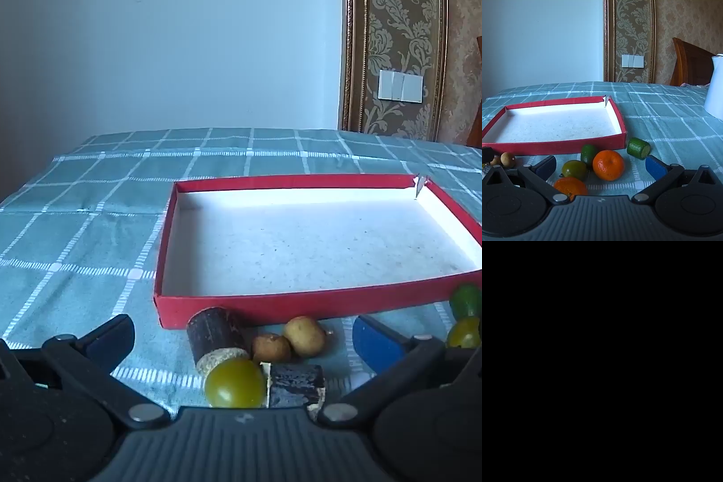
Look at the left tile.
what's the gap in depth from the green tomato @ (235,383) to point (340,323)
Roughly 6.9 cm.
How far into the scene is the dark cane segment @ (215,340), counting from the camera?
18.5 cm from the camera.
Work out which of point (400,324) and point (279,254) is closer to the camera.
It looks like point (400,324) is nearer.
Say the depth of point (6,251).
It's 30.7 cm away.
is point (96,375) nearer to camera compared to point (241,399)
yes
Camera-to-point (382,197) range?
About 38.2 cm from the camera.
Could you tell me how far apart the dark cane segment @ (215,340) and the green tomato @ (235,383) really are?
~3.1 cm
From point (400,324), how far is point (382,197)?
My estimate is 20.2 cm.
